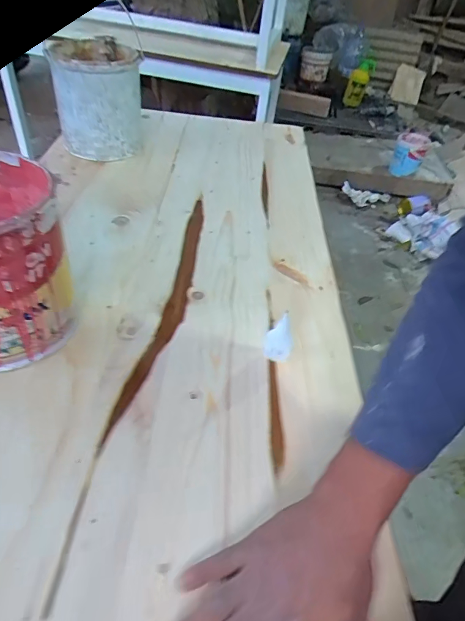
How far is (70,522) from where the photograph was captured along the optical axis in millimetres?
374

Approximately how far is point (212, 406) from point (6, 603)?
0.253 metres

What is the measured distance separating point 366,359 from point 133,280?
3.821 ft

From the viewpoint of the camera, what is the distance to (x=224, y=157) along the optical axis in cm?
99.7

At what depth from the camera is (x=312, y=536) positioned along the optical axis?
1.069ft

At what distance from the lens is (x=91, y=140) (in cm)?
90.4

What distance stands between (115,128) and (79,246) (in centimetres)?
38.2

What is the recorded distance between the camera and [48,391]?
1.541 feet

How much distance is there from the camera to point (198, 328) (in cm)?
56.3

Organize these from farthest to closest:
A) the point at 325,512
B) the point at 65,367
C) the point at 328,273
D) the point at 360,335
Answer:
the point at 360,335
the point at 328,273
the point at 65,367
the point at 325,512

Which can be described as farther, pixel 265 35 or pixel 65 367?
pixel 265 35

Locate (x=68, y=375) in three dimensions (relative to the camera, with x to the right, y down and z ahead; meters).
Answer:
(-0.197, 0.078, 0.487)

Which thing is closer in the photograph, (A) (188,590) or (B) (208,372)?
(A) (188,590)

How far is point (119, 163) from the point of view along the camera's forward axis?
0.929 meters

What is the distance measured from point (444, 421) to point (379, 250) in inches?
78.57

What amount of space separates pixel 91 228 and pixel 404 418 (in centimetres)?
58.6

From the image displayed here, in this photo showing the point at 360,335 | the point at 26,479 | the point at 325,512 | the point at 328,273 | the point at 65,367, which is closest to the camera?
the point at 325,512

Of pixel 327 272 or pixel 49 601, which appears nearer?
pixel 49 601

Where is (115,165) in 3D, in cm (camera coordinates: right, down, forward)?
(-26.7, -33.0, 92.4)

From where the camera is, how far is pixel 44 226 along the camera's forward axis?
41.8cm

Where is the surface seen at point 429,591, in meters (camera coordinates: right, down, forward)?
(0.516, 0.737, 1.063)

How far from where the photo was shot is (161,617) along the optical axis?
1.070 feet
